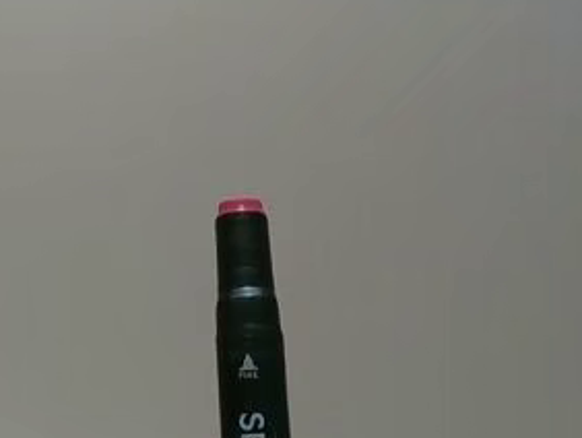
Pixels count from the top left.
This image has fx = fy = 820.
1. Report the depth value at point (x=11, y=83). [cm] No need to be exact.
54 cm from the camera.
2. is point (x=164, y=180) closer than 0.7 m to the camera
Yep
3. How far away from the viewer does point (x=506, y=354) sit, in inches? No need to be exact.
Looks like 16 in.
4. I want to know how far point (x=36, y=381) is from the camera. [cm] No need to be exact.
Close to 54 cm.
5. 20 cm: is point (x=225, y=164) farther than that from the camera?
Yep
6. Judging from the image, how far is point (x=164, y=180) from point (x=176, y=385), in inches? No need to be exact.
Roughly 5 in in a straight line.
